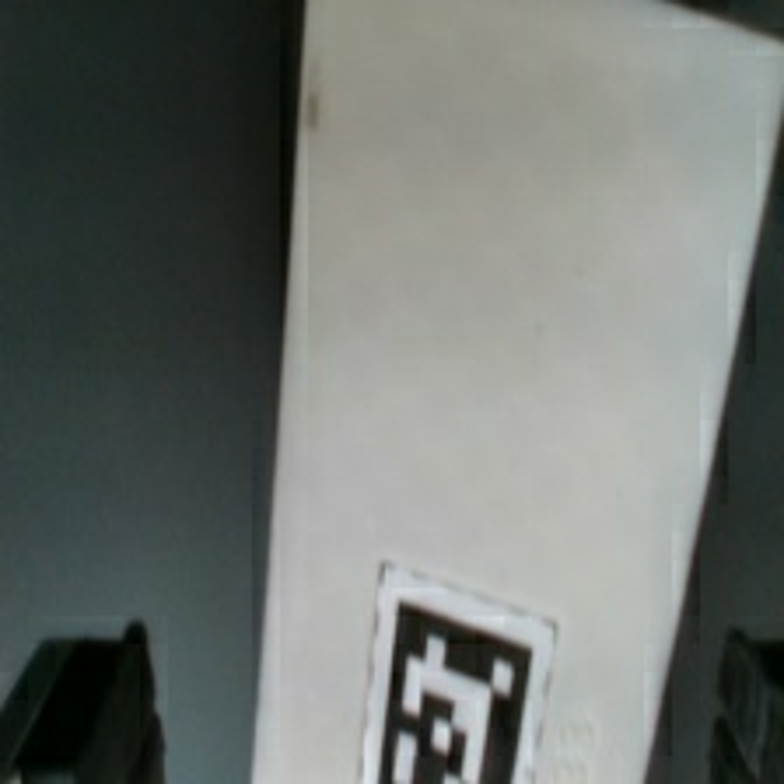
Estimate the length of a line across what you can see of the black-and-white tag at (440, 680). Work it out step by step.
Real span ≈ 2.6 cm
Edges: (371, 674), (545, 691)
Span in pixels = √((545 − 371)² + (691 − 674)²) = 175 px
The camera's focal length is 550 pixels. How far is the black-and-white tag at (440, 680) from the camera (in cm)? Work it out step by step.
Depth = focal length × real span ÷ span in pixels = 550 × 2.6 ÷ 175 = 8.2 cm
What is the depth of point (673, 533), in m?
0.077
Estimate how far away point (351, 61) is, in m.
0.071
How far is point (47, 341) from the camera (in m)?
0.111
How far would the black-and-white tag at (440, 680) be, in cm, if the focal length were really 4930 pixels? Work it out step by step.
Depth = focal length × real span ÷ span in pixels = 4930 × 2.6 ÷ 175 = 73.2 cm
